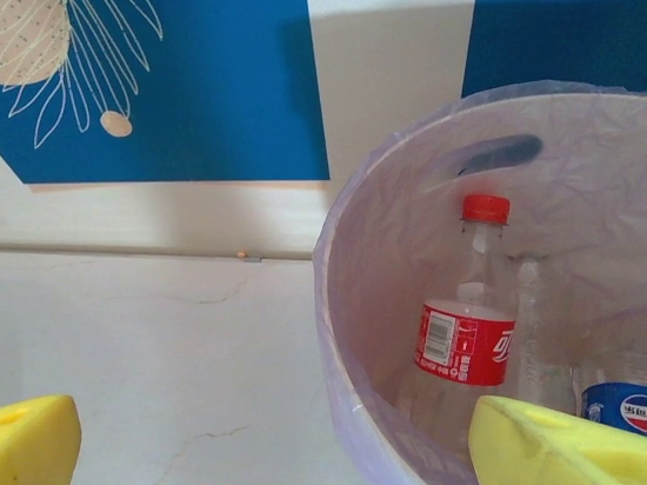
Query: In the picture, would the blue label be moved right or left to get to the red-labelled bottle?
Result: left
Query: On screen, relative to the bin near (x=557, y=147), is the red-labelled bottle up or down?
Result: down
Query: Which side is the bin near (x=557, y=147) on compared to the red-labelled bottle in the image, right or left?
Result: right
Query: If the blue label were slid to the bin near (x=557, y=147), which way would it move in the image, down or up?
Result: up
